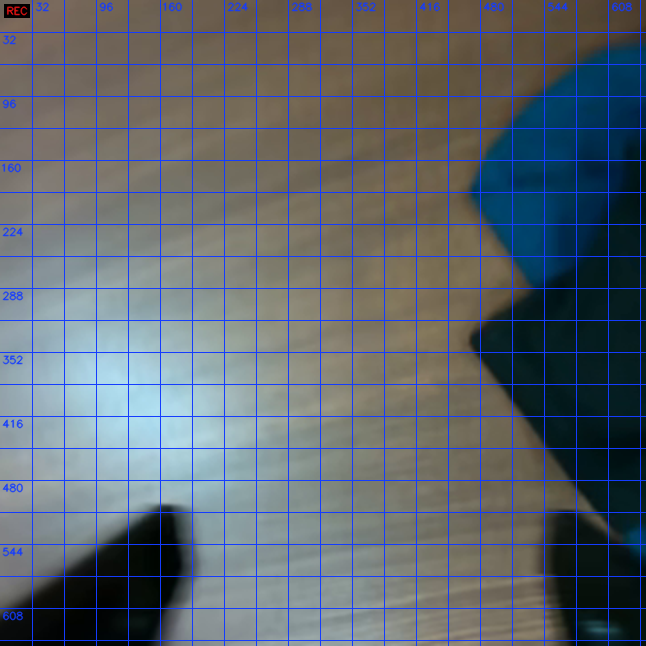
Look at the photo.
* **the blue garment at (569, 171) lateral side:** right
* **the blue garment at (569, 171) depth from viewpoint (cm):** 33.3
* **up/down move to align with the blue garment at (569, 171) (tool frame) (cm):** 1.1 up
